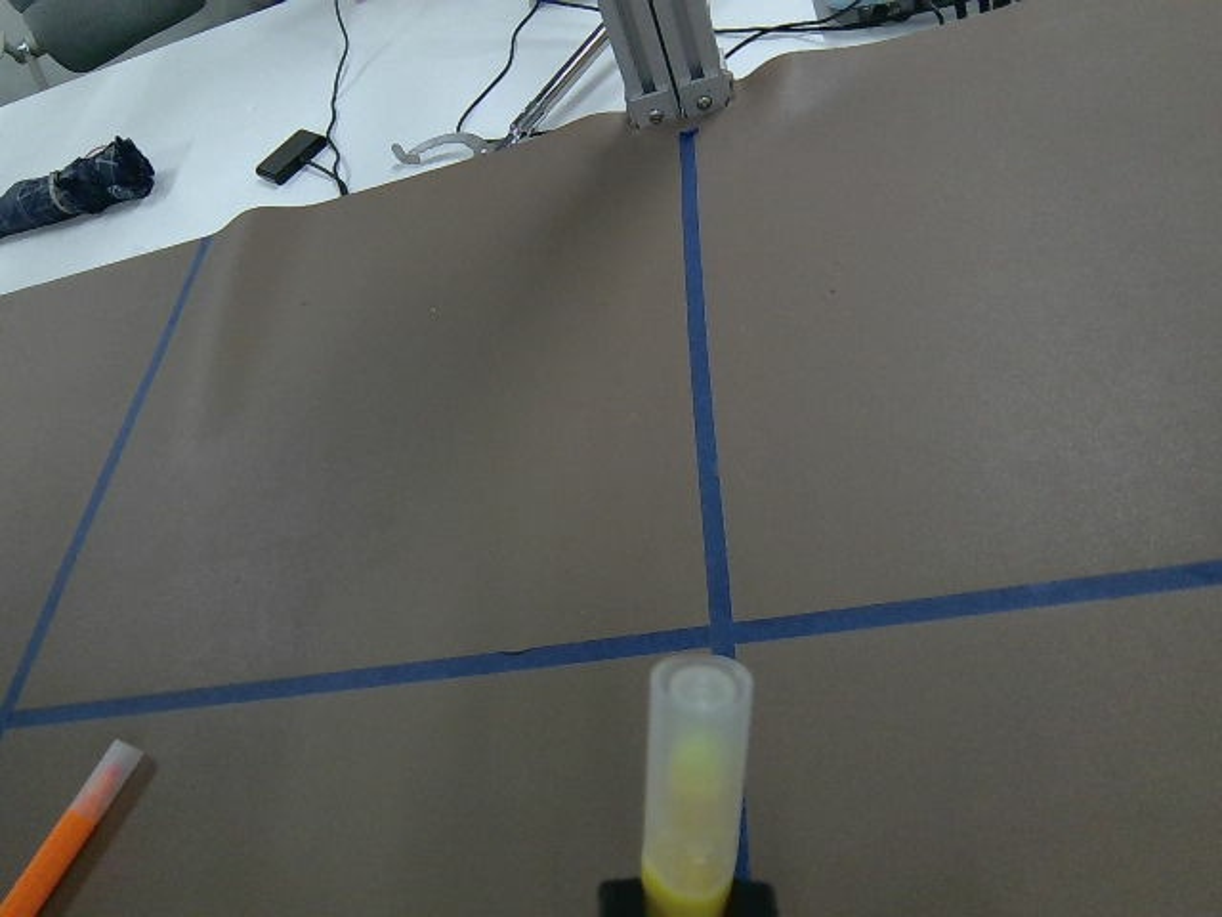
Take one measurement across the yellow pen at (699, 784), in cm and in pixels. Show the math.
Physical size ≈ 1.8 cm
Endpoints: (646, 782), (743, 787)
Size in pixels = √((743 − 646)² + (787 − 782)²) = 97 px
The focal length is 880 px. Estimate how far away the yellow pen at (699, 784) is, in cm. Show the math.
Distance = focal length × physical size ÷ size in pixels = 880 × 1.8 ÷ 97 = 16.3 cm
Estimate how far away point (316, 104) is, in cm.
100.3
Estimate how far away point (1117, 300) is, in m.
0.41
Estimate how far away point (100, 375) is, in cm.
64.2
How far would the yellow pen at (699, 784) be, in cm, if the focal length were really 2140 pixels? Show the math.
Distance = focal length × physical size ÷ size in pixels = 2140 × 1.8 ÷ 97 = 39.7 cm
